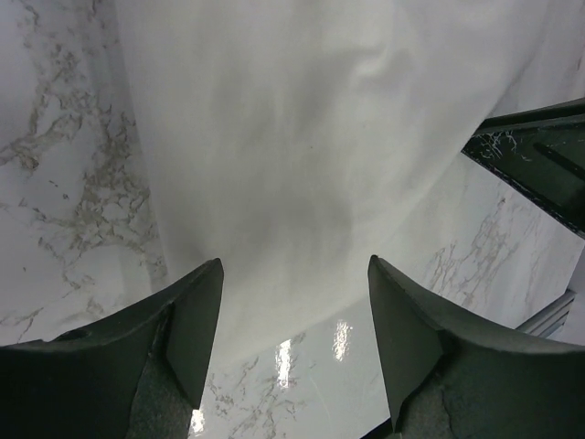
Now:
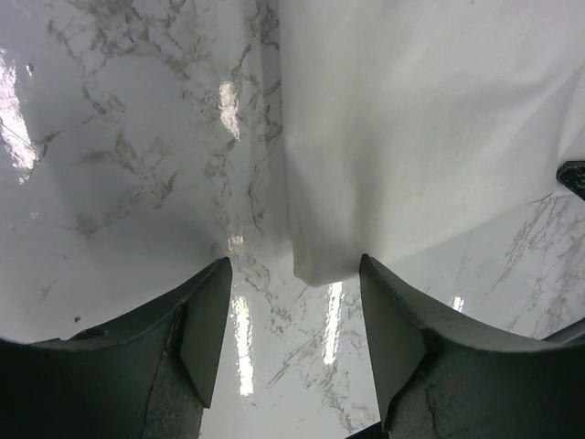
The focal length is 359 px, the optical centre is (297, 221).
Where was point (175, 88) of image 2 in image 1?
[134, 260]
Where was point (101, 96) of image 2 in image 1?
[77, 277]
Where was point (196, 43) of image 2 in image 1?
[149, 228]
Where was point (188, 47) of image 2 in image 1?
[144, 232]
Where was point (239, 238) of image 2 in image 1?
hidden
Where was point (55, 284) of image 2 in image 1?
hidden
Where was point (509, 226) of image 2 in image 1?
hidden
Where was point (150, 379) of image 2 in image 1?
on the gripper
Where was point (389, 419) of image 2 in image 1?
on the gripper
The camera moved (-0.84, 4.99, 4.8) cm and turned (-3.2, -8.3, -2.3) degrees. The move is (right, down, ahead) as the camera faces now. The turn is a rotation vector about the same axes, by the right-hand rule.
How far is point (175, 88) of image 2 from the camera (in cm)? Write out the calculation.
Same point in image 1: (134, 260)
Lens distortion: small
Corrected for the turn = (134, 260) rotated by (3.2, 8.3, 2.3) degrees = (193, 233)
Disparity in y = 233 - 88 = 145 px
Pixels from centre = 233 - 221 = 12 px
Depth = (focal length * move down - pixels from centre * move ahead) / disparity = (359 * 4.99 - 12 * 4.8) / 145 = (1791.41 - 57.6) / 145 = 1733.81 / 145 = 12.0 cm
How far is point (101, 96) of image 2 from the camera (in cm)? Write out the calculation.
Same point in image 1: (77, 277)
Lens distortion: small
Corrected for the turn = (77, 277) rotated by (3.2, 8.3, 2.3) degrees = (143, 246)
Disparity in y = 246 - 96 = 150 px
Pixels from centre = 246 - 221 = 25 px
Depth = (focal length * move down - pixels from centre * move ahead) / disparity = (359 * 4.99 - 25 * 4.8) / 150 = (1791.41 - 120) / 150 = 1671.41 / 150 = 11.1 cm
